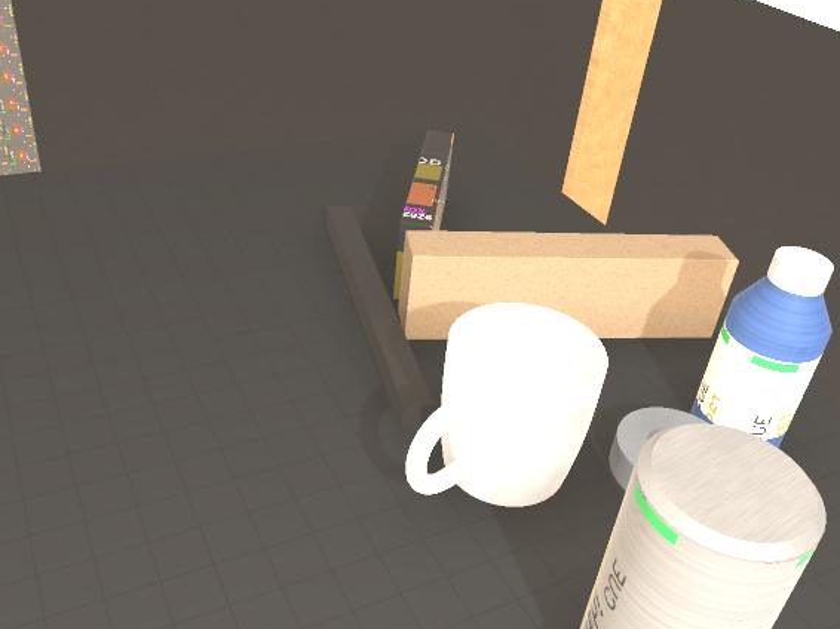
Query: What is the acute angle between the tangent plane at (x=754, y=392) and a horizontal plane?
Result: 90 degrees
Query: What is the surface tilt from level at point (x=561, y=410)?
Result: 90 degrees
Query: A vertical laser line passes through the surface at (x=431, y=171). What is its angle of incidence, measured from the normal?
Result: 0 degrees
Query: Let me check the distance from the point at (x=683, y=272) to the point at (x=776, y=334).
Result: 117 mm
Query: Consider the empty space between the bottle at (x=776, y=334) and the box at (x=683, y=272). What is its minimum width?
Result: 65 mm
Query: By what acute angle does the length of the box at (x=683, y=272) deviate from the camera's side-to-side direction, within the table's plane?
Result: 8 degrees
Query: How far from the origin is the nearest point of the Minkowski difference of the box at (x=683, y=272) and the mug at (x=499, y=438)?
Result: 73 mm
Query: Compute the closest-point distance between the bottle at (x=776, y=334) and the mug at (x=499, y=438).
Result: 85 mm
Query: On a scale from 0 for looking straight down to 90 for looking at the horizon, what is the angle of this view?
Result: 56 degrees
